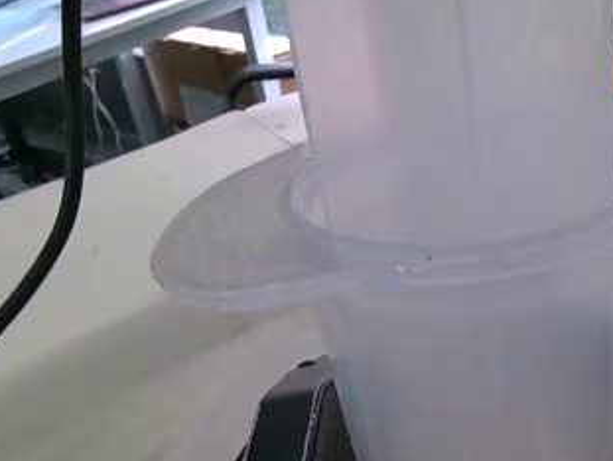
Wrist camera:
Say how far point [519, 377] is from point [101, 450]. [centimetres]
27.1
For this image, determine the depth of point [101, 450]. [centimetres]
30.9
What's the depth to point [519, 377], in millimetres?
67
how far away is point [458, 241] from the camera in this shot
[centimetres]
6.7
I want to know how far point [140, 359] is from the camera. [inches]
13.9
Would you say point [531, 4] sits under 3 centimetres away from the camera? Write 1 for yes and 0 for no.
0
